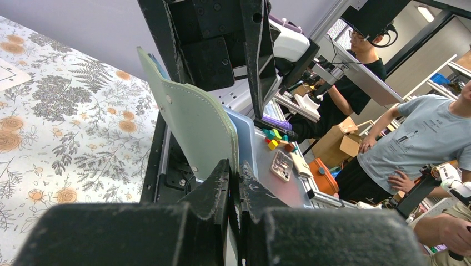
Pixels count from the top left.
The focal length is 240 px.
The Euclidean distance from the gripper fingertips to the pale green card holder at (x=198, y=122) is 3 centimetres.
